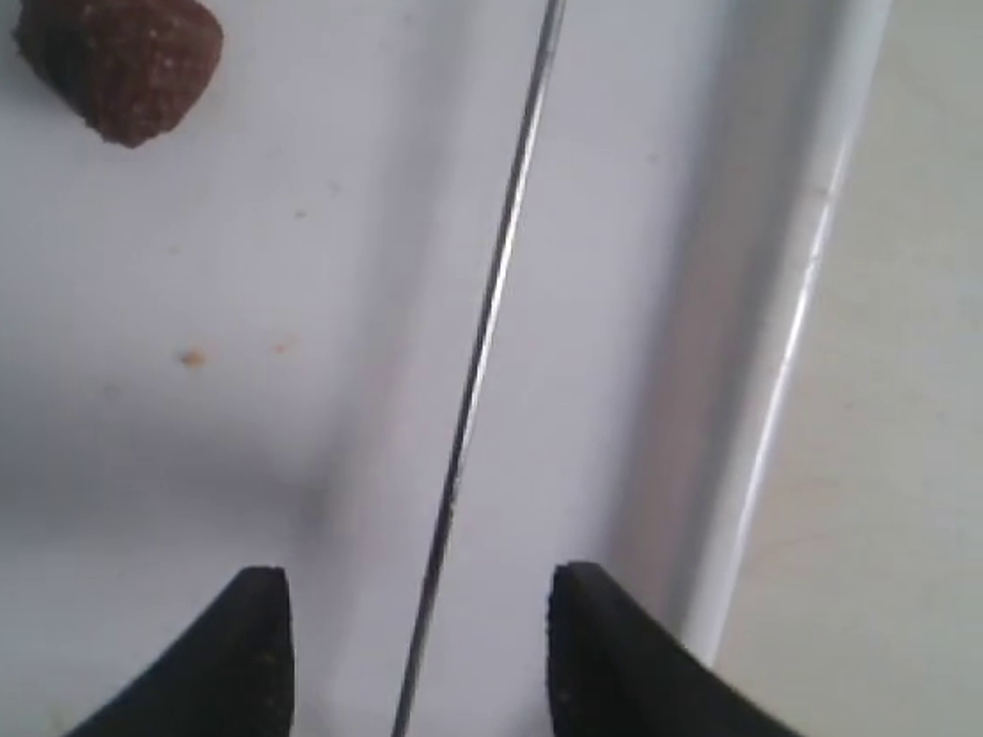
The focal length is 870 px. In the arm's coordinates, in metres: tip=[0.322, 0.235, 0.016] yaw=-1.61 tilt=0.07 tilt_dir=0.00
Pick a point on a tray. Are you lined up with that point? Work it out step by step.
Tray: at (62, 483)
Going straight down, the gripper lands at: (419, 542)
Gap right in the image ≈ -0.058 m
Gap up in the image ≈ 0.010 m
Image right, in the arm's axes = (cos(yaw), sin(yaw)) = (cos(-1.61), sin(-1.61)) = (-0.039, -0.999)
Image up, in the arm's axes = (-sin(yaw), cos(yaw)) = (0.999, -0.039)
Move = gap right × image right + gap up × image up = -0.058 × (-0.039, -0.999) + 0.010 × (0.999, -0.039) = (0.012, 0.058) m
New position = tip + move = (0.322, 0.235) + (0.012, 0.058) = (0.334, 0.293) m
Length of the move = √(0.012² + 0.058²) = 0.059 m
Lined up (within 0.02 m)? 0.059 ≥ 0.02, so no
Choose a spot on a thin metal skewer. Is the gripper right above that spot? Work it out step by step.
Thin metal skewer: at (417, 652)
Going straight down, the gripper lands at: (419, 542)
Gap right in the image ≈ 0.000 m
Gap up in the image ≈ -0.020 m
Image right, in the arm's axes = (cos(yaw), sin(yaw)) = (cos(-1.61), sin(-1.61)) = (-0.039, -0.999)
Image up, in the arm's axes = (-sin(yaw), cos(yaw)) = (0.999, -0.039)
Move = gap right × image right + gap up × image up = 0.000 × (-0.039, -0.999) + (-0.020) × (0.999, -0.039) = (-0.020, 0.001) m
New position = tip + move = (0.322, 0.235) + (-0.020, 0.001) = (0.302, 0.236) m
Length of the move = √((-0.020)² + 0.001²) = 0.02002 m
Lined up (within 0.02 m)? 0.02002 ≥ 0.02, so no
